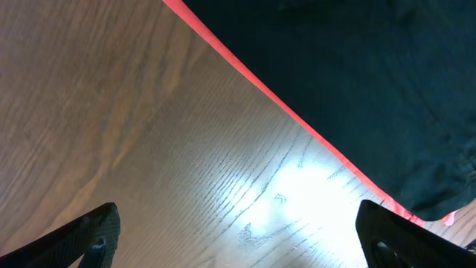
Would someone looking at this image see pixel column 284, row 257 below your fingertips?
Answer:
yes
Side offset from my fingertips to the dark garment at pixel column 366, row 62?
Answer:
right by 14 centimetres
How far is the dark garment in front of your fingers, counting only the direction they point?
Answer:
20 centimetres
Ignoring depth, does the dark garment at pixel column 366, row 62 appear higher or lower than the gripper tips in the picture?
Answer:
higher
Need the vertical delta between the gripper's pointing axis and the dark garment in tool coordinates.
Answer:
up by 3 centimetres
